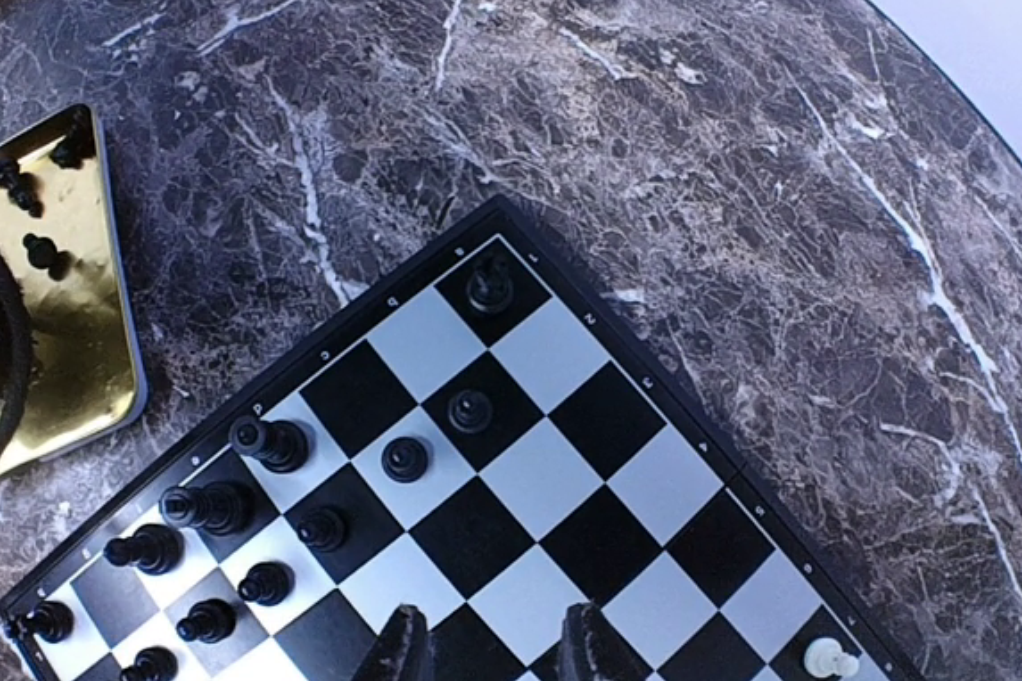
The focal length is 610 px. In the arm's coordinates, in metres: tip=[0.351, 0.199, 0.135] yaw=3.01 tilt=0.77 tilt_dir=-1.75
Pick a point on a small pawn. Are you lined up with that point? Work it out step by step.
Small pawn: at (824, 660)
Where the gripper would land, going straight down: (481, 576)
Offset right in the picture ≈ 0.129 m
Offset up in the picture ≈ -0.043 m
Picture right, in the arm's axes = (cos(yaw), sin(yaw)) = (cos(3.01), sin(3.01)) = (-0.991, 0.131)
Picture up, in the arm's axes = (-sin(yaw), cos(yaw)) = (-0.131, -0.991)
Move = offset right · picture right + offset up · picture up = 0.129 · (-0.991, 0.131) + (-0.043) · (-0.131, -0.991) = (-0.122, 0.060) m
Target = tip + move = (0.351, 0.199) + (-0.122, 0.060) = (0.229, 0.259) m
Length of the move = √((-0.122)² + 0.060²) = 0.136 m
Lined up (within 0.02 m)? 0.136 ≥ 0.02, so no
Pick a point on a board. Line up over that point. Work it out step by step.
Board: at (600, 491)
Where the gripper would land, going straight down: (481, 576)
Offset right in the picture ≈ 0.042 m
Offset up in the picture ≈ 0.029 m
Picture right, in the arm's axes = (cos(yaw), sin(yaw)) = (cos(3.01), sin(3.01)) = (-0.991, 0.131)
Picture up, in the arm's axes = (-sin(yaw), cos(yaw)) = (-0.131, -0.991)
Move = offset right · picture right + offset up · picture up = 0.042 · (-0.991, 0.131) + 0.029 · (-0.131, -0.991) = (-0.045, -0.023) m
Target = tip + move = (0.351, 0.199) + (-0.045, -0.023) = (0.306, 0.176) m
Length of the move = √((-0.045)² + (-0.023)²) = 0.051 m
Lined up already (within 0.02 m)? 0.051 ≥ 0.02, so no
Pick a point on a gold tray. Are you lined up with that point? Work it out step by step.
Gold tray: at (88, 382)
Where the gripper would land, going straight down: (481, 576)
Offset right in the picture ≈ -0.170 m
Offset up in the picture ≈ 0.066 m
Picture right, in the arm's axes = (cos(yaw), sin(yaw)) = (cos(3.01), sin(3.01)) = (-0.991, 0.131)
Picture up, in the arm's axes = (-sin(yaw), cos(yaw)) = (-0.131, -0.991)
Move = offset right · picture right + offset up · picture up = -0.170 · (-0.991, 0.131) + 0.066 · (-0.131, -0.991) = (0.160, -0.088) m
Target = tip + move = (0.351, 0.199) + (0.160, -0.088) = (0.511, 0.111) m
Length of the move = √(0.160² + (-0.088)²) = 0.183 m
Lined up (within 0.02 m)? 0.183 ≥ 0.02, so no
